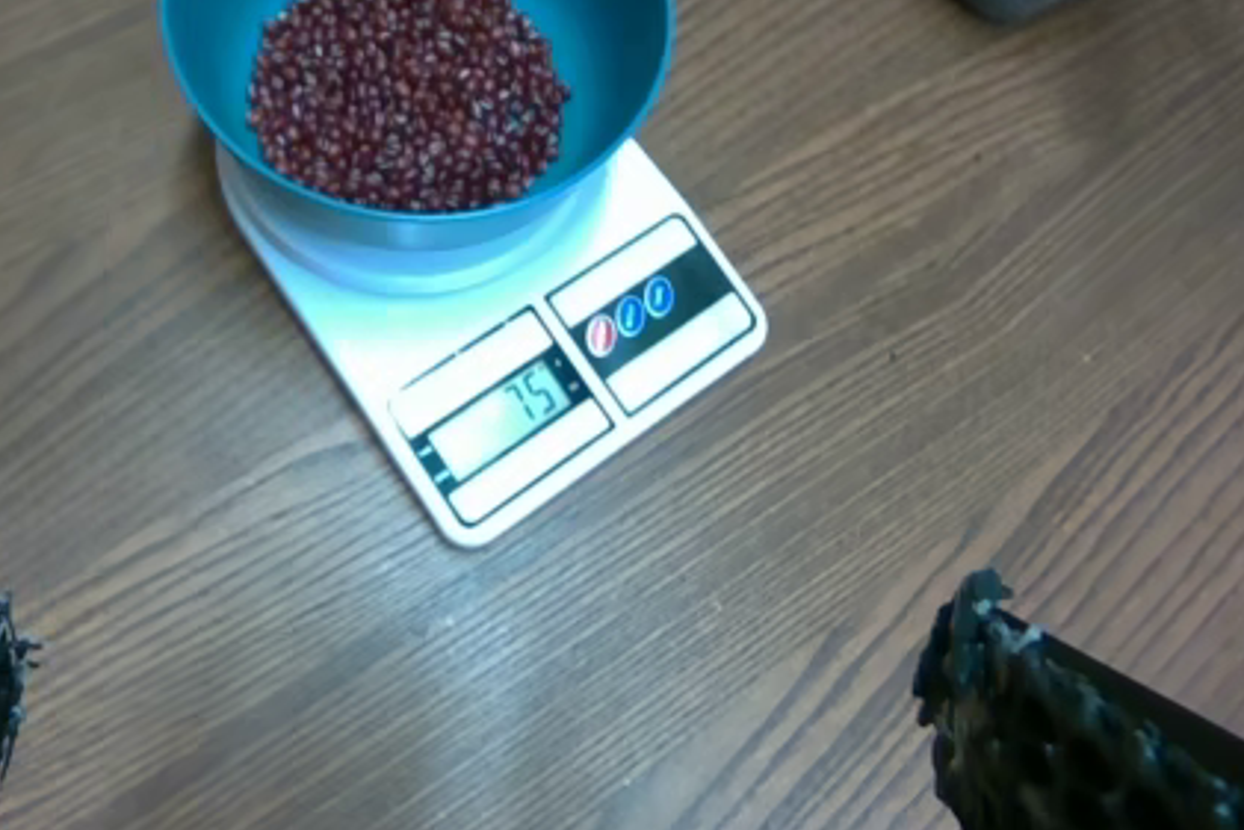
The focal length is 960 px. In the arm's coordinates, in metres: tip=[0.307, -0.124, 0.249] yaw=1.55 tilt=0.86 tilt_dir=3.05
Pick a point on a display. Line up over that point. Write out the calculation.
Display: pixel (524, 403)
Where the gripper would land: (414, 688)
Error right in the image ≈ 0.036 m
Error up in the image ≈ 0.098 m
Image right, in the arm's axes = (cos(yaw), sin(yaw)) = (cos(1.55), sin(1.55)) = (0.021, 1.000)
Image up, in the arm's axes = (-sin(yaw), cos(yaw)) = (-1.000, 0.021)
Move = error right × image right + error up × image up = 0.036 × (0.021, 1.000) + 0.098 × (-1.000, 0.021) = (-0.097, 0.038) m
Goal = tip + move = (0.307, -0.124) + (-0.097, 0.038) = (0.210, -0.086) m
Length of the move = √((-0.097)² + 0.038²) = 0.104 m
Lined up to begin with (within 0.02 m)? 0.104 ≥ 0.02, so no
